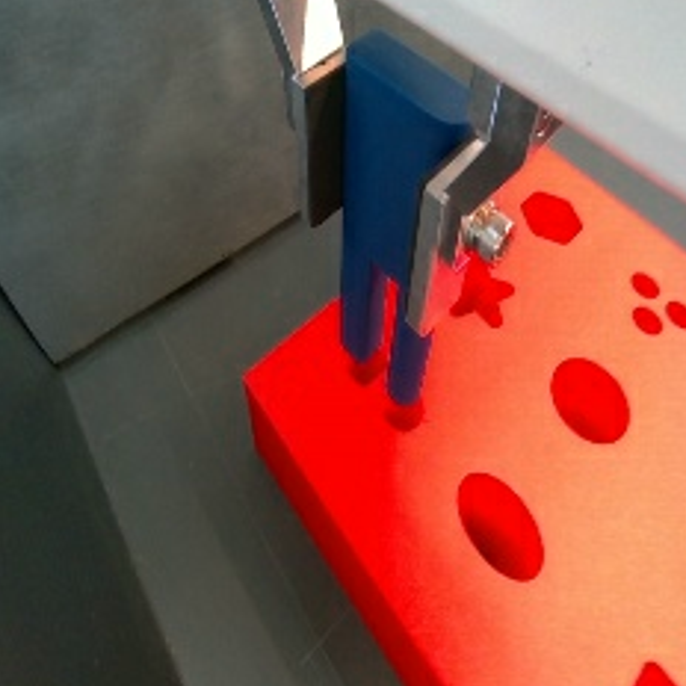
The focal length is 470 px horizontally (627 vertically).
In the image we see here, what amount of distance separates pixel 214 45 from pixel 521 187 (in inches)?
8.02

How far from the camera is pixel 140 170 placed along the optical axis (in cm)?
27.6

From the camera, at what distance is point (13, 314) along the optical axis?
0.812 feet

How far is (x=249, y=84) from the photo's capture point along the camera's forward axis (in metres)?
0.305

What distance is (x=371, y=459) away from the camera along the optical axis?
0.193m

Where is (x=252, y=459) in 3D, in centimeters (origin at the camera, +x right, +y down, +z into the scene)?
(-4.7, 4.6, 24.5)

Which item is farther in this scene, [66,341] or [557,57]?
[66,341]

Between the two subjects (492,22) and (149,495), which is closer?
(492,22)

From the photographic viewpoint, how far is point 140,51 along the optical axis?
271mm

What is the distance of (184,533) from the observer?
0.737 feet

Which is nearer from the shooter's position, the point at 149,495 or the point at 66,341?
the point at 149,495

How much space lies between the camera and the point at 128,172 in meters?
0.273

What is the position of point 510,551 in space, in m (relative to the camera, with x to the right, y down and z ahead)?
(0.074, 0.069, 0.203)

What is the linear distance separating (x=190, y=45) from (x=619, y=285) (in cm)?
27.1

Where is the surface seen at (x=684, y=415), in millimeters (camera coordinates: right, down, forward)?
(157, 25, 209)

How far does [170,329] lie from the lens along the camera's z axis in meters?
0.282

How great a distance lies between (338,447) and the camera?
0.195m

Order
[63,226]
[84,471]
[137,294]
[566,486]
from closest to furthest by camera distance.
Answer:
[566,486] → [84,471] → [63,226] → [137,294]

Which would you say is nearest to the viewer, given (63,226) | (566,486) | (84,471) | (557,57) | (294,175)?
(557,57)

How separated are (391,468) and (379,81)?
0.116m

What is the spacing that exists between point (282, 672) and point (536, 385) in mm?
149

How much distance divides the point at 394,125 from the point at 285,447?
0.376 ft

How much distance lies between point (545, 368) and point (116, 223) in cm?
24.3
